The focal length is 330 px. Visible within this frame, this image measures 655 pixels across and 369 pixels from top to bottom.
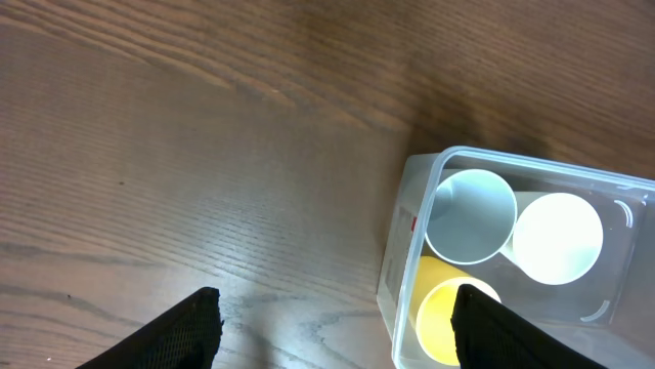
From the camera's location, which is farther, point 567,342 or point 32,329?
point 567,342

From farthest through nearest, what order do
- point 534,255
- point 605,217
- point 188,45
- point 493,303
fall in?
point 605,217 → point 188,45 → point 534,255 → point 493,303

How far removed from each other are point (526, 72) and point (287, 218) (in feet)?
0.945

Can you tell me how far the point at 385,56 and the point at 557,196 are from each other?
195mm

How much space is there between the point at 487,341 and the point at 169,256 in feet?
1.039

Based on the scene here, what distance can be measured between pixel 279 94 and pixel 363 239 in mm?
167

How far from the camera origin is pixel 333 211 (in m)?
0.338

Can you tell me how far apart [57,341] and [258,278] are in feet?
0.667

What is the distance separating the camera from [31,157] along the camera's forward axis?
297 millimetres

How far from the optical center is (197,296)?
8.5cm

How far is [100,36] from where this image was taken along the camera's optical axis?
0.290 metres

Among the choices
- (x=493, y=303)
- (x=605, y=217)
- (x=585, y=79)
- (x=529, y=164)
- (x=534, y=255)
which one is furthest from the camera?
(x=605, y=217)

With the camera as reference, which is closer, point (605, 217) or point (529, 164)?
point (529, 164)

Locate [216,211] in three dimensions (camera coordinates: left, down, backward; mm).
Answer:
(111, 26, -324)

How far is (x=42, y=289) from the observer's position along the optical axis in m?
0.314

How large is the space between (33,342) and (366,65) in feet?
1.380

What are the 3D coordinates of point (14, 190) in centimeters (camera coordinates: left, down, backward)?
(28.7, 0.5, -29.9)

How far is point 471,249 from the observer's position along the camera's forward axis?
0.278m

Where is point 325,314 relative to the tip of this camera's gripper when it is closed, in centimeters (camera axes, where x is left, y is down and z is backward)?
(0.4, 10.3, -25.7)

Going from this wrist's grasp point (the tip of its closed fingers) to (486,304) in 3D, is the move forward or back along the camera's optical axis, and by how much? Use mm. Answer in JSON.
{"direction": "back", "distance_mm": 17}

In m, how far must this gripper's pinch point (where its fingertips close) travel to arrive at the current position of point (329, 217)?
0.243

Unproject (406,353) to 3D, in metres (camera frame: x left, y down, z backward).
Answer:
(-0.061, 0.134, -0.264)

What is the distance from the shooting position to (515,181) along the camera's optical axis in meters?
0.356

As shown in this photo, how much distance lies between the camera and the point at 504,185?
262 mm

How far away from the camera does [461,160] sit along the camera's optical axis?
10.50 inches

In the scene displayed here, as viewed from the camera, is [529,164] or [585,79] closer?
[529,164]

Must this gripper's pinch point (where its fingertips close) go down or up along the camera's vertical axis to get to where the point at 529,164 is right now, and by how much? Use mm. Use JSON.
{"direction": "up", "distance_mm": 49}
